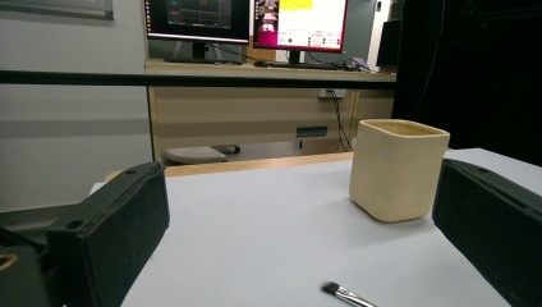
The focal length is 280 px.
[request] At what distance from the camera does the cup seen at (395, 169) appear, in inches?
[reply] Around 11.8 in.
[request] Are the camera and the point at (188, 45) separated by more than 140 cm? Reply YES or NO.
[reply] YES.
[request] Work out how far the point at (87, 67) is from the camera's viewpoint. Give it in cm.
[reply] Around 115.6 cm.
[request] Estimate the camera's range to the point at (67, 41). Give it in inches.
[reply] Around 43.5 in.
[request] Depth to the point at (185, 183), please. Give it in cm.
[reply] Around 40.1 cm.
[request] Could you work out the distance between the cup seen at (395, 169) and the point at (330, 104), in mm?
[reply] Around 1417 mm.
